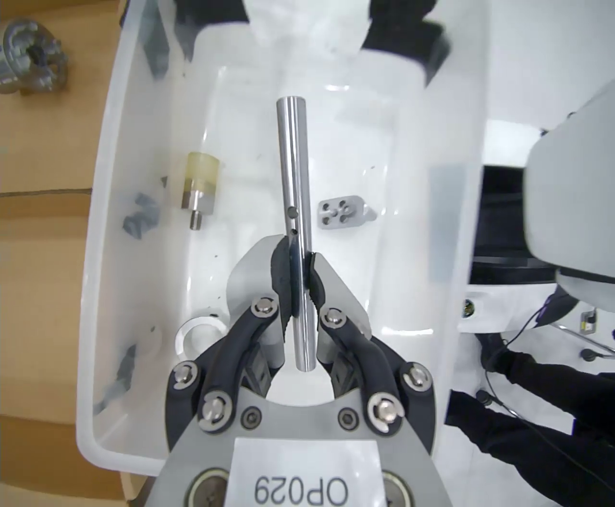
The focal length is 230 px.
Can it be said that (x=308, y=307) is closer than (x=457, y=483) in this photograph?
Yes

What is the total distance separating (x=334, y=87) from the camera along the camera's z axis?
20.4 cm

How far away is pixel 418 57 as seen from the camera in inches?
6.21

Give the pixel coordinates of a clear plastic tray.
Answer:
(95,239)

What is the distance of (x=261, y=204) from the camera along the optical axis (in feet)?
0.653

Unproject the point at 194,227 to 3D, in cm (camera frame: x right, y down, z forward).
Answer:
(-8.3, -2.5, 18.1)

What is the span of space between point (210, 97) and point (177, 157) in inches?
2.68

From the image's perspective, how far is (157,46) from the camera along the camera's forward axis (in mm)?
124

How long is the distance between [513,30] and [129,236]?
4.498 ft

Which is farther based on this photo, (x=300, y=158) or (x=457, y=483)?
(x=457, y=483)

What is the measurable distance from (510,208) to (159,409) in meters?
0.702

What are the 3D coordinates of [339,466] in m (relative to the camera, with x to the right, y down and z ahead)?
(0.009, 0.047, 0.050)

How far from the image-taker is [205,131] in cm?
19.3

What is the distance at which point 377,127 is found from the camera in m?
0.208

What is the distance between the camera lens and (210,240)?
196 millimetres

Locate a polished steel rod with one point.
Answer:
(293, 191)

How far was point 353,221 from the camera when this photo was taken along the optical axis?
181 millimetres

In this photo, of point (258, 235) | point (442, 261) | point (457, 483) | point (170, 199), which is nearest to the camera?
point (442, 261)

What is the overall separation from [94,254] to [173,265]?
76 millimetres
